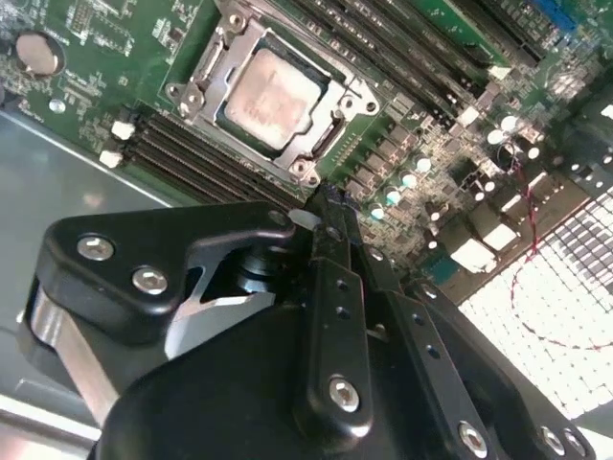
From this vantage point, how far off is the spot at column 224, row 218? (in mm) Leave out the unit.

99

Tell me the distance from the viewpoint to the spot at column 183, row 378. (in mm) Leave out the unit.

60

Of the spot at column 499, row 324 and the spot at column 470, row 405, which sits deeper in the scene?

spot at column 499, row 324

Looking at this photo, what's the depth of the spot at column 333, row 346? (in mm) Leave out the unit.

71

